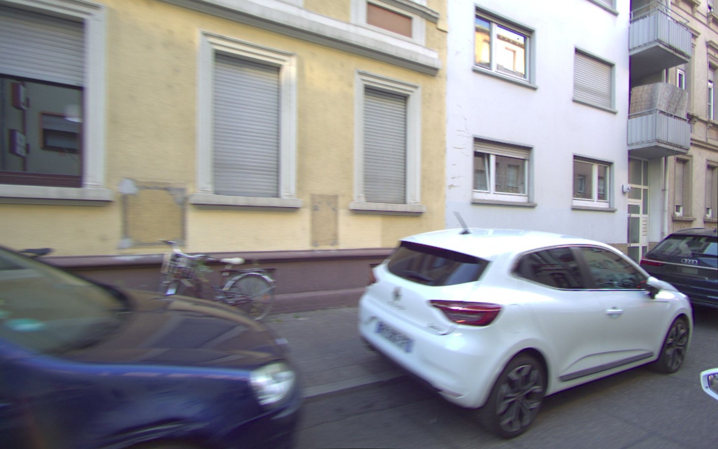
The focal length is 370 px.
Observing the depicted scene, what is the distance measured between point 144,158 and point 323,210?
103 inches

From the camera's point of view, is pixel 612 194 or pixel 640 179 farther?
pixel 640 179

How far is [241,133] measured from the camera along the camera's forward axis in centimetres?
559

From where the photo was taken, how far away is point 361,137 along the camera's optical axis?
6600 mm

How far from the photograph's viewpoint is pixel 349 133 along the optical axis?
6310mm

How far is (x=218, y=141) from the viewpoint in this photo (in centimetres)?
543

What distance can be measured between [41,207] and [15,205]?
23cm

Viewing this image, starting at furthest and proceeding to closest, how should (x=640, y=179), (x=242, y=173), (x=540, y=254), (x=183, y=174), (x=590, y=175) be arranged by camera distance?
1. (x=640, y=179)
2. (x=590, y=175)
3. (x=242, y=173)
4. (x=183, y=174)
5. (x=540, y=254)

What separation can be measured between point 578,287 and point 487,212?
4.99 meters

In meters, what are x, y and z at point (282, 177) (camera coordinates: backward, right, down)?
(-5.77, -1.23, -0.75)

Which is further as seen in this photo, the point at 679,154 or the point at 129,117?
the point at 679,154

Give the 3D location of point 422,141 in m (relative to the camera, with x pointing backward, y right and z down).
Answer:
(-7.14, 1.19, -1.60)

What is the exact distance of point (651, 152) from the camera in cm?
1156

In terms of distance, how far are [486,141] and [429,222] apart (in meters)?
2.43

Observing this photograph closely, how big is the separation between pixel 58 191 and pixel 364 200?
13.6 feet

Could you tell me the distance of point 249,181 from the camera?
5692mm

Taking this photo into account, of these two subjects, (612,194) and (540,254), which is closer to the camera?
(540,254)

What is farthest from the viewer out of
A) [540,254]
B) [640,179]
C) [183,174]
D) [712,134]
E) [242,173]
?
[712,134]

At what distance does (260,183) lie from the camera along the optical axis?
5.76 meters

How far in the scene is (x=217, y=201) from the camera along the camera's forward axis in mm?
5167

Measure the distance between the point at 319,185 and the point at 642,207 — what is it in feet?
38.5

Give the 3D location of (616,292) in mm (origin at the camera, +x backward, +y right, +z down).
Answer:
(-3458, 2392, 587)

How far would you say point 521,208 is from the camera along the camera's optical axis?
28.2 ft
